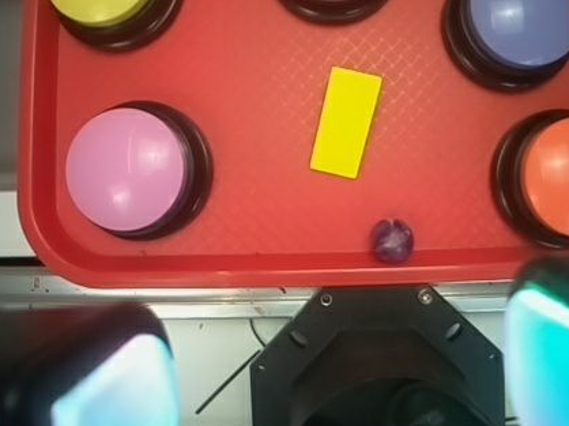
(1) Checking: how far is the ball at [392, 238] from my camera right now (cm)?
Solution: Maybe 26 cm.
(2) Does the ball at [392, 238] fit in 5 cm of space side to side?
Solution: yes
